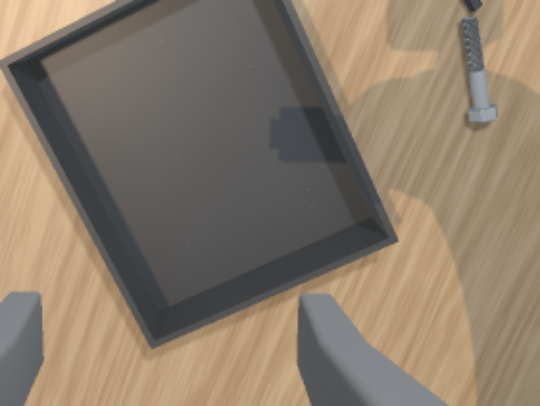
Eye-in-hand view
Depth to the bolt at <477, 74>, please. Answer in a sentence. The camera's distance to the bolt at <477, 74> comes out to 42.1 centimeters.
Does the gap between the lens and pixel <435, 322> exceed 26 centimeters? yes
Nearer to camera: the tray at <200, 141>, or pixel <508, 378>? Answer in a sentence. In the comparison between the tray at <200, 141> and pixel <508, 378>, the closer to the camera is the tray at <200, 141>.
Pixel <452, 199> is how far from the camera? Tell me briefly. Pixel <452, 199> is at a depth of 45.6 centimeters.
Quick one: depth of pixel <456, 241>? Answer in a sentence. In this image, the depth of pixel <456, 241> is roughly 46.4 centimeters.
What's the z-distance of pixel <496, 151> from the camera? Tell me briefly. The z-distance from the camera to pixel <496, 151> is 44.9 centimeters.
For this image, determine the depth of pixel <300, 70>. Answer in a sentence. In this image, the depth of pixel <300, 70> is roughly 41.8 centimeters.
